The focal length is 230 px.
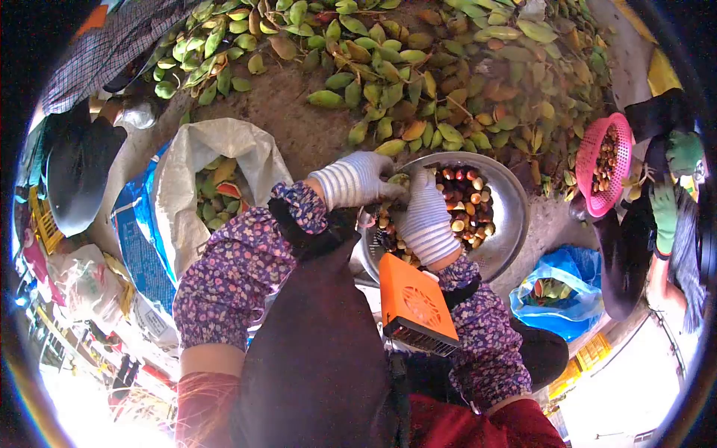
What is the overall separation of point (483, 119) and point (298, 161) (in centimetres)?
38.6

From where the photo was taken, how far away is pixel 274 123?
39.2 centimetres

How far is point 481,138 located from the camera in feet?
1.309

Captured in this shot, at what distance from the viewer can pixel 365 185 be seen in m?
0.270

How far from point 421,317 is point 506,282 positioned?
2.068 ft

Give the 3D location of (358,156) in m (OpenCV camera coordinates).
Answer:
(-0.009, -0.104, 0.294)

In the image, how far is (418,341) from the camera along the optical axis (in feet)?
0.632

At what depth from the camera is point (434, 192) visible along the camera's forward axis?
28.4 centimetres

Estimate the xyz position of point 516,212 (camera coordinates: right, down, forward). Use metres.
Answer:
(0.313, -0.046, 0.399)

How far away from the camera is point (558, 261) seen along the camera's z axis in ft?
1.727

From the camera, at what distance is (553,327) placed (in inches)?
21.48

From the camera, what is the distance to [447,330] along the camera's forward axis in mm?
209

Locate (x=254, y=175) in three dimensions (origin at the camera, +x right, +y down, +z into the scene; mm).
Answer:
(-204, -109, 380)

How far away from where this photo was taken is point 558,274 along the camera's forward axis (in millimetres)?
497
